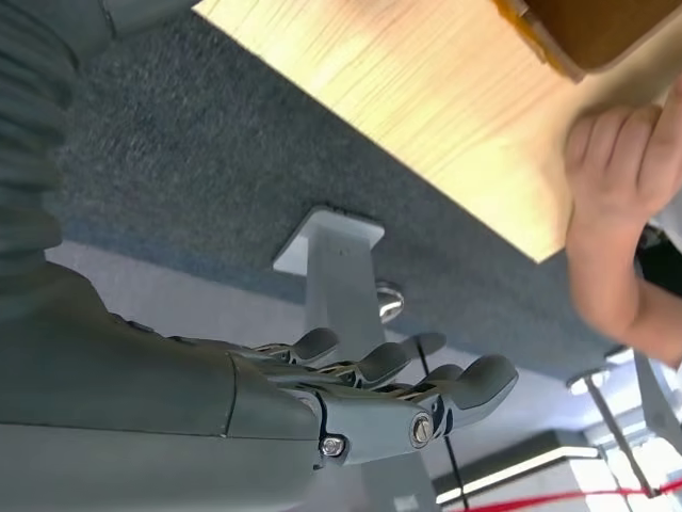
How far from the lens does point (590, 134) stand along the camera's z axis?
336 millimetres

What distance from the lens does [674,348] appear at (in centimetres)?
51.4

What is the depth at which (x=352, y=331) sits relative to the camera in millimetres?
1358

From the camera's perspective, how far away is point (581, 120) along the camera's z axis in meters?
0.347

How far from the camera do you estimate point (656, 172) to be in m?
0.315

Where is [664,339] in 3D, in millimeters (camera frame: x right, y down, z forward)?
(385, 99, 518)

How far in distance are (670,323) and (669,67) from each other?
32.5 centimetres

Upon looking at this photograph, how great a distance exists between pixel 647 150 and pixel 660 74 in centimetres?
6.4

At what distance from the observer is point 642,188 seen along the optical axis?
329mm

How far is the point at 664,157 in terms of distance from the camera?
308 mm

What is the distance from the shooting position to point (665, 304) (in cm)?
52.1

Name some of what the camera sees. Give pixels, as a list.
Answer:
- table (525, 149)

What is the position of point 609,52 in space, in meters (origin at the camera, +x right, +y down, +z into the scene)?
(0.094, -0.072, 0.155)
